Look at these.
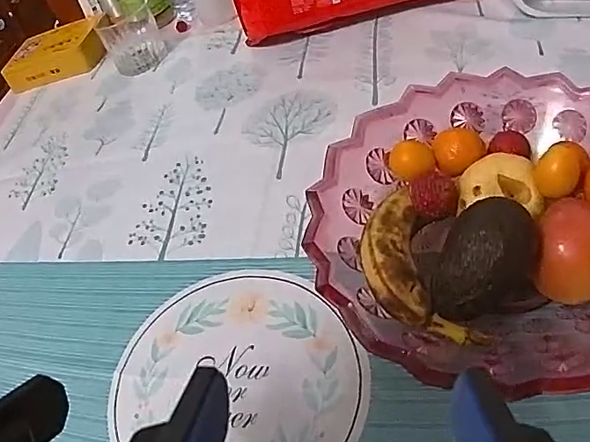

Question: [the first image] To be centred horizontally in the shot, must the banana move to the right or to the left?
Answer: Left.

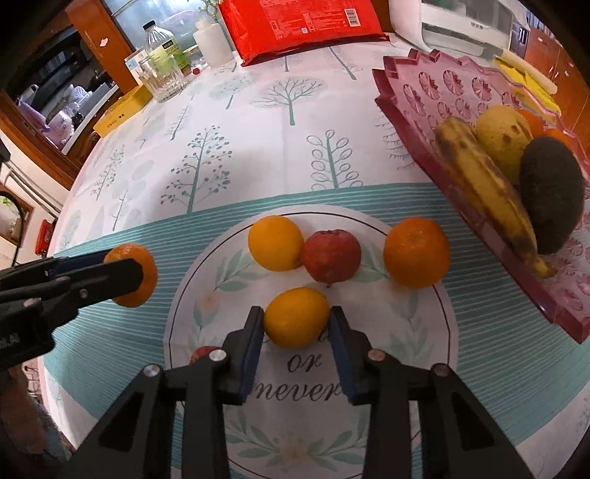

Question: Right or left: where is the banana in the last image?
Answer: Right.

